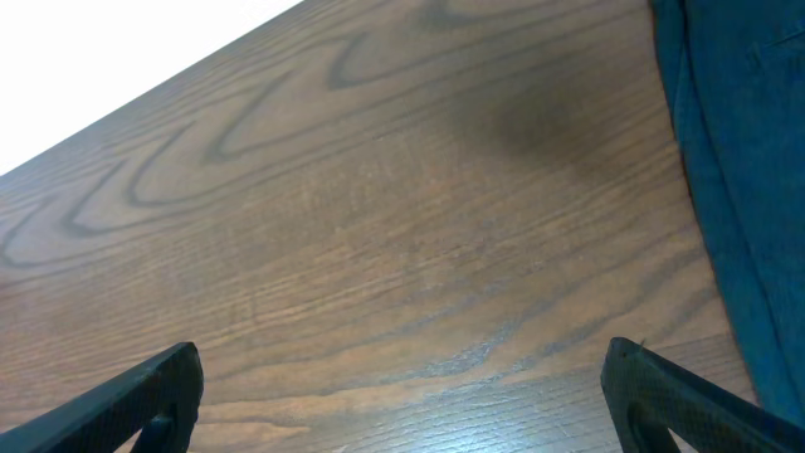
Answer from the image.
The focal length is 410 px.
Give me the depth of the navy garment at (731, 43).

From the lens, the navy garment is about 23.2 centimetres away.

How much up-down offset separates the navy garment from the TCP's approach line in the tool frame?

In the gripper's frame, the navy garment's up/down displacement from the approach line is 7.0 centimetres up.

How far should you strafe to line up with the navy garment?

The left/right gap between the gripper fingers and the navy garment measures 19.0 centimetres right.

